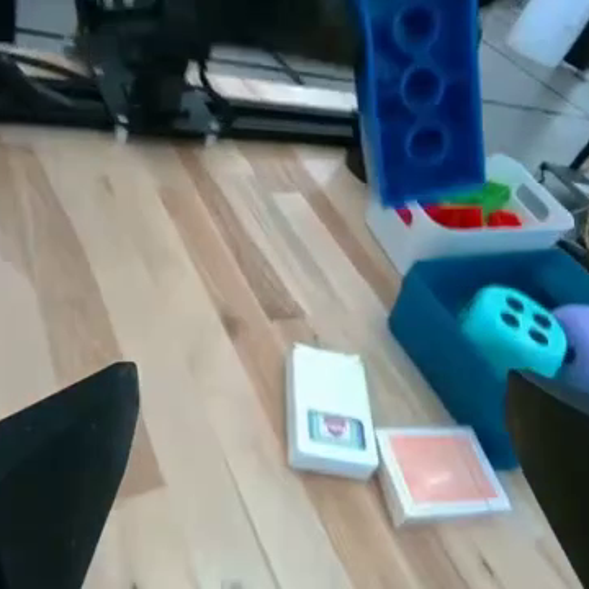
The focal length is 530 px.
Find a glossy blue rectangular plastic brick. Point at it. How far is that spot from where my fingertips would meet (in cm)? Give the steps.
Where the fingertips would meet: at (325, 387), depth ≈ 10.9 cm
Glossy blue rectangular plastic brick: at (421, 79), depth ≈ 15.3 cm
Ahead = object depth - fingertip depth = 15.3 - 10.9 = 4.4 cm
Right of the fingertips ≈ 3.2 cm
Down from the fingertips ≈ -8.1 cm
Distance = √(ahead² + right² + down²) = √(4.4² + 3.2² + (-8.1)²) = 9.8 cm
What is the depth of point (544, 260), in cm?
59.6
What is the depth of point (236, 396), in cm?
39.0
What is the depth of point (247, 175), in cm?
61.6
